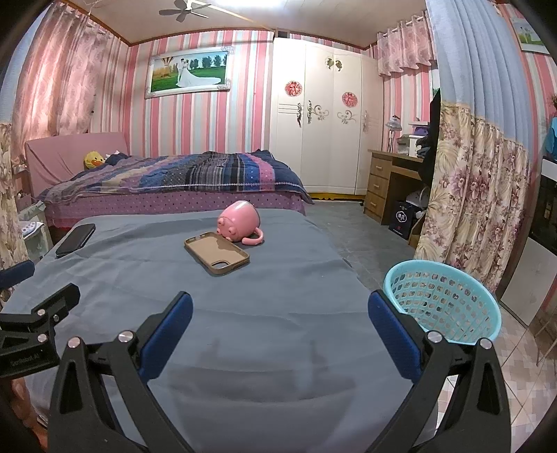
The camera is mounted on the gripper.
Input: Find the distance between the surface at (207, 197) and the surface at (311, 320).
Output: 1.051 meters
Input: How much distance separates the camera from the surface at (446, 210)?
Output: 0.619 meters
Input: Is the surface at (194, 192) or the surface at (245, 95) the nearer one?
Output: The surface at (194, 192)
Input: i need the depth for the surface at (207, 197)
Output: 1.156 meters
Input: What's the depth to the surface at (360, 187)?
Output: 2.777 meters
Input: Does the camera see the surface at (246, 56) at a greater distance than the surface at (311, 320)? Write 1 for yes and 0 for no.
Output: 1
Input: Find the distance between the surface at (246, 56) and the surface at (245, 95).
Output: 0.663 meters
